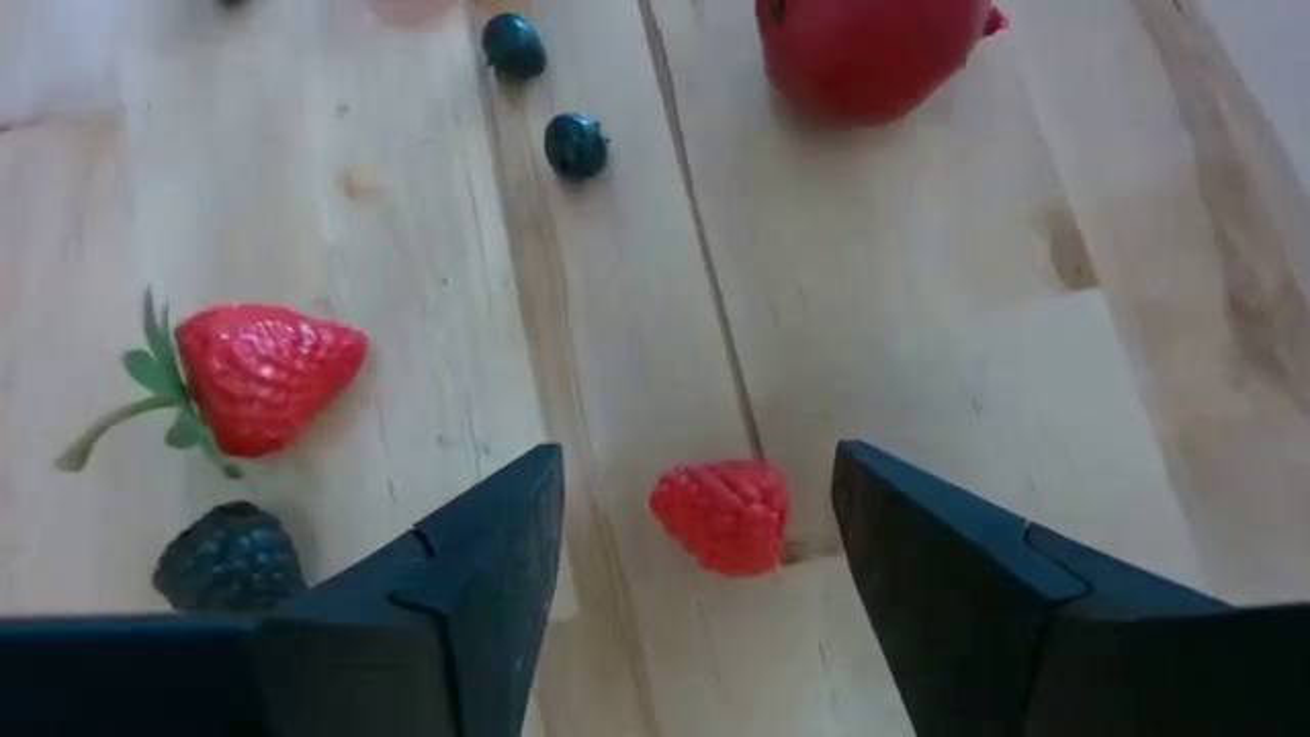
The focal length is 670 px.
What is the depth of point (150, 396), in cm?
15.0
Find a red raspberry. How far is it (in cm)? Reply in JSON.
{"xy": [721, 510], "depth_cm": 12.7}
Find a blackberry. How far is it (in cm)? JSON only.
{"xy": [232, 561], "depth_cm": 13.1}
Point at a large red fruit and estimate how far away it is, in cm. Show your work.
Location: (870, 48)
Edges: (766, 63), (965, 63)
Span in the image = 965 - 766 = 199 px
Real span: about 4.1 cm
Depth = focal length * real span / span in the image = 670 * 4.1 / 199 = 13.8 cm
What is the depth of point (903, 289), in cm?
15.2
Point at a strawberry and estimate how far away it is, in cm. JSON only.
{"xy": [258, 377], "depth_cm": 12.7}
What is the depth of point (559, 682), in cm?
13.8
